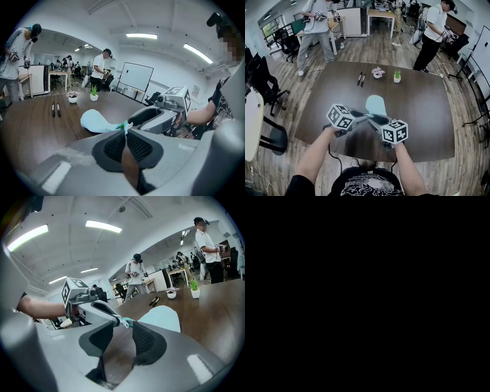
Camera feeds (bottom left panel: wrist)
Subtracting the depth of the surface at x=114, y=344 from that of the surface at x=148, y=255 gives 4.08 m.
Relative to the camera, the white tag near x=123, y=322 sits at a depth of 0.12 m.
For the surface at x=90, y=273 versus the surface at x=146, y=310, the deeper object is the surface at x=90, y=273.
The depth gap between the surface at x=163, y=303 and the farther surface at x=169, y=281 is 1.73 m.
The distance from the camera to the surface at x=155, y=276 is 2.36 m.
